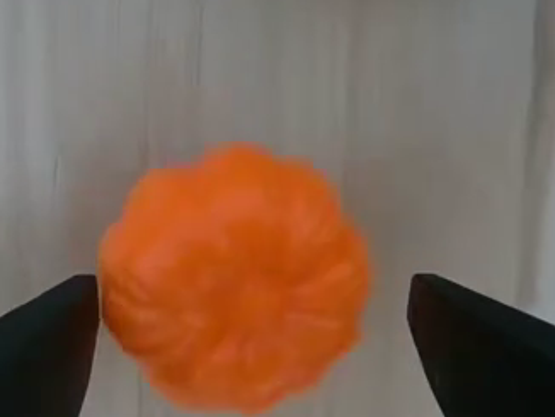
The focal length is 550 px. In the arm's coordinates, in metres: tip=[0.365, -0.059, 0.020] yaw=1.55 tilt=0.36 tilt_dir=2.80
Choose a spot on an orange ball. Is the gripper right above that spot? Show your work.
Orange ball: at (235, 297)
Spot straight below the gripper: (259, 303)
Error right in the image: about -0.007 m
Error up in the image: about 0.004 m
Image right, in the arm's axes = (cos(yaw), sin(yaw)) = (cos(1.55), sin(1.55)) = (0.021, 1.000)
Image up, in the arm's axes = (-sin(yaw), cos(yaw)) = (-1.000, 0.021)
Move = error right * image right + error up * image up = -0.007 * (0.021, 1.000) + 0.004 * (-1.000, 0.021) = (-0.004, -0.007) m
Goal = tip + move = (0.365, -0.059) + (-0.004, -0.007) = (0.361, -0.066) m
Length of the move = sqrt((-0.004)^2 + (-0.007)^2) = 0.008 m
Lined up (within 0.02 m)? 0.008 < 0.02, so yes
